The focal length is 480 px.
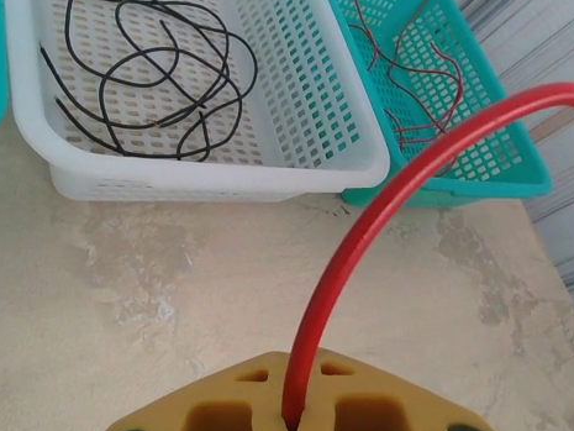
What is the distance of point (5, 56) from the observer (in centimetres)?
23.7

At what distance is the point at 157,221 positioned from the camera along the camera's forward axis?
14.30 inches

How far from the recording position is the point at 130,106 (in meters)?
0.388

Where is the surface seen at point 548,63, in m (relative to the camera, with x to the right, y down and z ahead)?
(0.407, -0.236, 0.732)

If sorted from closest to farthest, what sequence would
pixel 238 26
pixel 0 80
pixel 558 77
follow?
pixel 0 80, pixel 238 26, pixel 558 77

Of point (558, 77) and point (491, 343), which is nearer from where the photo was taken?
point (491, 343)

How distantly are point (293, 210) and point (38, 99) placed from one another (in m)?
0.250

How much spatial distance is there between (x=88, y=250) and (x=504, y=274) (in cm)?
48.3

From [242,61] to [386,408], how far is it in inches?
17.98

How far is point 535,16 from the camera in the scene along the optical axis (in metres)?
0.743

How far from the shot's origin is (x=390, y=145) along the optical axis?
39.2cm

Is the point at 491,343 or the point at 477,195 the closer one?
the point at 477,195

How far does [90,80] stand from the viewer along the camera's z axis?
0.378 metres

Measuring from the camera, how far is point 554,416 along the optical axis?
52.0 cm

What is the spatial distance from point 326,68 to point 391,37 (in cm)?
30.9

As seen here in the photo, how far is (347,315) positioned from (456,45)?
40.2cm

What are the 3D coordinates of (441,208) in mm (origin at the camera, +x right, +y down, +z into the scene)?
(187, -9, 582)

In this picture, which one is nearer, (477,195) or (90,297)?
(90,297)

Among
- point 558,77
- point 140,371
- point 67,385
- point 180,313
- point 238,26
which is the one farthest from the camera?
point 558,77

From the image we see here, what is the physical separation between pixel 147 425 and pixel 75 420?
0.826 feet

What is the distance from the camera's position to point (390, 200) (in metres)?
0.066

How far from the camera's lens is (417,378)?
0.437 m

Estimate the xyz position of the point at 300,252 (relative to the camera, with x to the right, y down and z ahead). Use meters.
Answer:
(0.012, 0.032, 0.427)
